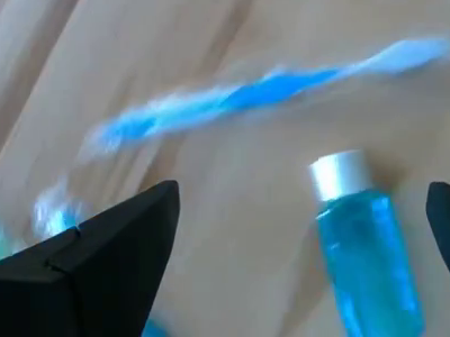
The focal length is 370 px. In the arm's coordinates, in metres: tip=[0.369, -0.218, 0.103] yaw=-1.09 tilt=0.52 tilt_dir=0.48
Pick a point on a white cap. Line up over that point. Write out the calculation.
White cap: at (340, 173)
Spot straight below the gripper: (286, 200)
Offset right in the picture: about 0.025 m
Offset up in the picture: about 0.013 m
Picture right, in the arm's axes = (cos(yaw), sin(yaw)) = (cos(-1.09), sin(-1.09)) = (0.462, -0.887)
Picture up, in the arm's axes = (-sin(yaw), cos(yaw)) = (0.887, 0.462)
Move = offset right * picture right + offset up * picture up = 0.025 * (0.462, -0.887) + 0.013 * (0.887, 0.462) = (0.023, -0.016) m
Target = tip + move = (0.369, -0.218) + (0.023, -0.016) = (0.392, -0.234) m
Distance to move = sqrt(0.023^2 + (-0.016)^2) = 0.028 m
Lined up before the move (within 0.02 m)? 0.028 >= 0.02, so no
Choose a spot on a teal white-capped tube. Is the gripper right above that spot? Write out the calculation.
Teal white-capped tube: at (360, 234)
Spot straight below the gripper: (286, 200)
Offset right in the picture: about 0.034 m
Offset up in the picture: about -0.015 m
Picture right, in the arm's axes = (cos(yaw), sin(yaw)) = (cos(-1.09), sin(-1.09)) = (0.462, -0.887)
Picture up, in the arm's axes = (-sin(yaw), cos(yaw)) = (0.887, 0.462)
Move = offset right * picture right + offset up * picture up = 0.034 * (0.462, -0.887) + (-0.015) * (0.887, 0.462) = (0.002, -0.037) m
Target = tip + move = (0.369, -0.218) + (0.002, -0.037) = (0.371, -0.255) m
Distance to move = sqrt(0.002^2 + (-0.037)^2) = 0.037 m
Lined up (within 0.02 m)? 0.037 >= 0.02, so no
